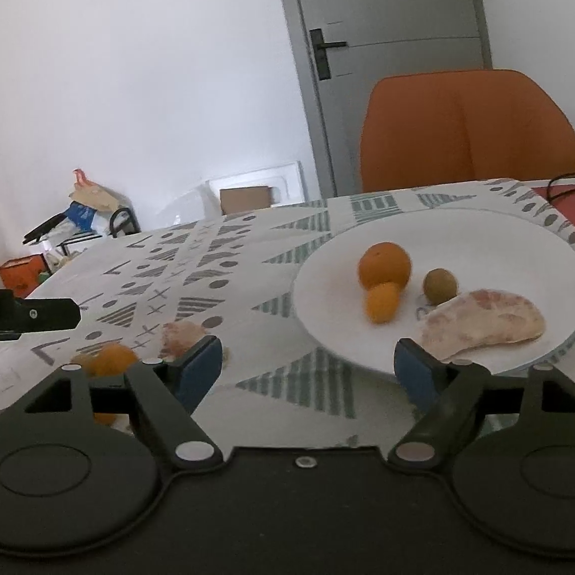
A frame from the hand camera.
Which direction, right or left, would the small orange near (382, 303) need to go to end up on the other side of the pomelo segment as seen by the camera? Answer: right
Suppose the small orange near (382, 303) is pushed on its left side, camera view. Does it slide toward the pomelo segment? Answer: yes
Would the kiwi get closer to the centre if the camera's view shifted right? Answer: yes
